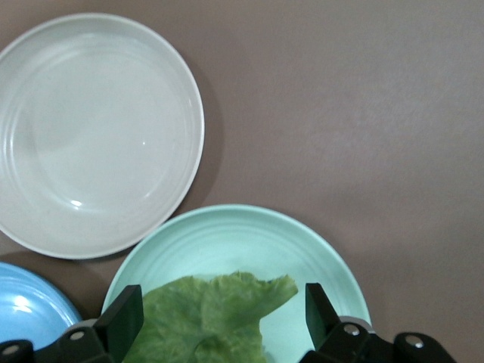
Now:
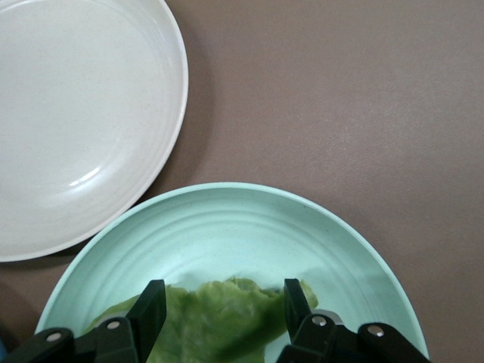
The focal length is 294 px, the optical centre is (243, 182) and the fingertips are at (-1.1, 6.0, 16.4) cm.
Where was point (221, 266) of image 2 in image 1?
[229, 262]
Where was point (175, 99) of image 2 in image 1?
[194, 136]
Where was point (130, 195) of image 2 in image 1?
[163, 211]
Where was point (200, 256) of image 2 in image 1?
[213, 255]
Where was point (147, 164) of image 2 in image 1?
[175, 186]
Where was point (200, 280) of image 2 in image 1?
[214, 272]
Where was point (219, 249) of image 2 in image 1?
[228, 250]
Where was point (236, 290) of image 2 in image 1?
[239, 281]
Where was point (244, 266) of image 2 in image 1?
[246, 263]
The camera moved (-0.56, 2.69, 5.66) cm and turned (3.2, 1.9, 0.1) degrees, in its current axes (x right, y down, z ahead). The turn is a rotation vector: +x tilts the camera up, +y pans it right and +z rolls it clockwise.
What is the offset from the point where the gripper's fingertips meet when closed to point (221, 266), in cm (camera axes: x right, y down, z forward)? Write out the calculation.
Same point in image 1: (229, 262)
Lens distortion: small
Corrected for the turn = (229, 262) rotated by (-3.2, -1.9, -0.1) degrees = (219, 280)
Shift in y = 280 - 266 = 14 px
Pixels from centre = 280 - 182 = 98 px
Depth = (focal length × move down - pixels from centre × move ahead) / shift = (294 × 2.69 - 98 × 5.66) / 14 = (790.86 - 554.68) / 14 = 236.18 / 14 = 16.9 cm
Right of the camera = (x - centre x) × depth / focal length = (221 - 243) × 16.9 / 294 = -1.3 cm
Down from the camera = (y - centre y) × depth / focal length = (266 - 182) × 16.9 / 294 = 4.8 cm
Offset = (right, down, depth) - fingertips = (-1.3, 4.8, 16.9) - (-1.1, 6.0, 16.4) = (-0.2, -1.2, 0.5) cm
If I closed now, would that point be between the fingertips? maybe
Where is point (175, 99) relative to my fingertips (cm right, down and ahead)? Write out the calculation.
Same point in image 1: (194, 136)
Lens distortion: small
Corrected for the turn = (194, 136) rotated by (-3.2, -1.9, -0.1) degrees = (184, 153)
Shift in y = 153 - 99 = 54 px
Pixels from centre = 153 - 182 = -29 px
Depth = (focal length × move down - pixels from centre × move ahead) / shift = (294 × 2.69 - (-29) × 5.66) / 54 = (790.86 - (-164.14)) / 54 = 955 / 54 = 17.7 cm
Right of the camera = (x - centre x) × depth / focal length = (175 - 243) × 17.7 / 294 = -4.1 cm
Down from the camera = (y - centre y) × depth / focal length = (99 - 182) × 17.7 / 294 = -5.0 cm
Offset = (right, down, depth) - fingertips = (-4.1, -5.0, 17.7) - (-1.1, 6.0, 16.4) = (-3.0, -11.0, 1.3) cm
If I closed now, would that point be between the fingertips? no
